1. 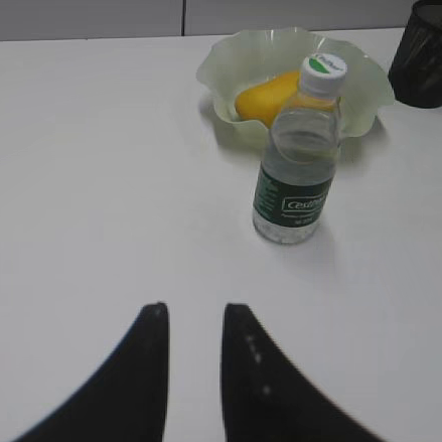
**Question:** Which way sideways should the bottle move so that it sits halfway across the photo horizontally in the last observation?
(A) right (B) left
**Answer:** B

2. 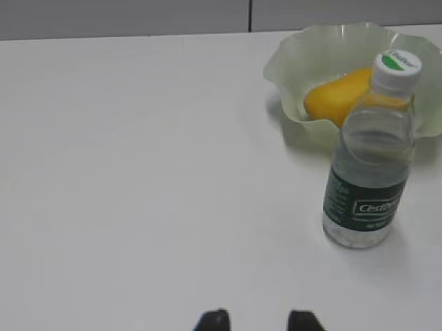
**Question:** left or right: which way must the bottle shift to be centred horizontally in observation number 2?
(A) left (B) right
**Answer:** A

